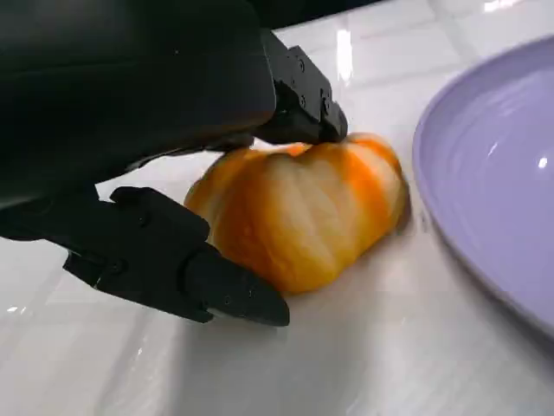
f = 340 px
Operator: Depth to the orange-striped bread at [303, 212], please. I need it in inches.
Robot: Roughly 5.2 in from the viewpoint.
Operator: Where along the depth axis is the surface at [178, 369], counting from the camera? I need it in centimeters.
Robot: That's 14.0 cm.
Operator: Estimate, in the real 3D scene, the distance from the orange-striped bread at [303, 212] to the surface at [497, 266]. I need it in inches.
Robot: Approximately 3.0 in.
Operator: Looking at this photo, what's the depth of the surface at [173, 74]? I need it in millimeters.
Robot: Roughly 65 mm.
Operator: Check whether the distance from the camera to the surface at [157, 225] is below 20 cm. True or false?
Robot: True.
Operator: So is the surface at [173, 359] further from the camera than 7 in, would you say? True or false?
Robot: False.
